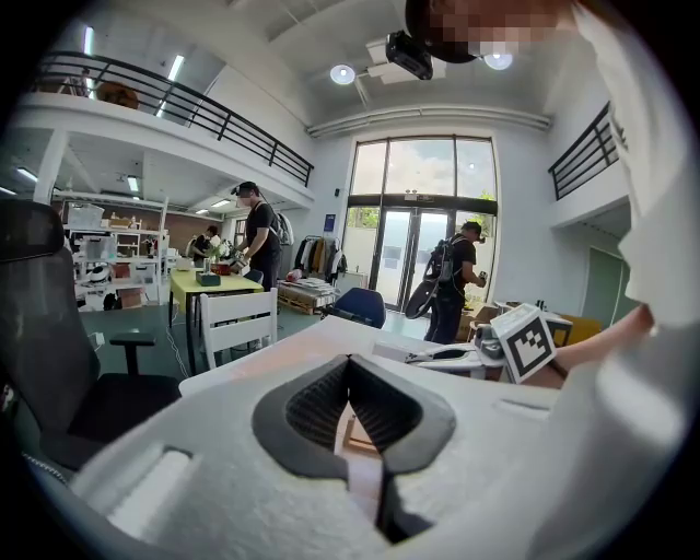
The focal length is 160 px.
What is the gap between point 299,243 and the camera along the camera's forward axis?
4433 millimetres

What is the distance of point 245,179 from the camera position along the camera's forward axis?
2.543 meters

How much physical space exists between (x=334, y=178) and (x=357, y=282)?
2800 mm

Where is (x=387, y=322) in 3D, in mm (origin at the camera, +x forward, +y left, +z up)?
(3110, -742, -892)

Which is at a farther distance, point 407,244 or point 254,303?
point 407,244

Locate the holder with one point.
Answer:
(356, 436)

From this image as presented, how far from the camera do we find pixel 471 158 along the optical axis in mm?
2769

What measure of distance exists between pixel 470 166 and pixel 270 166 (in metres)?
4.510

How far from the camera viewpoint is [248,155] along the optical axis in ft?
7.853

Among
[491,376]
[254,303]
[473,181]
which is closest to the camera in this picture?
[491,376]

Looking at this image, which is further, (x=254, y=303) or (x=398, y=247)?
(x=398, y=247)

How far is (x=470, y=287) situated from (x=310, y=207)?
14.359 ft

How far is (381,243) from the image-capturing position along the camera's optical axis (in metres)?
3.840

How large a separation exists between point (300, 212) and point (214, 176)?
7.705 feet

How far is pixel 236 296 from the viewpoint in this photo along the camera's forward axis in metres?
0.619

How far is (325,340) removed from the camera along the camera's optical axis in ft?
1.951

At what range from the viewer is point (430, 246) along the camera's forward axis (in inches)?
131.48

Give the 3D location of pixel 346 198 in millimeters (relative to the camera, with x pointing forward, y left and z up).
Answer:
(3977, 89, 1993)
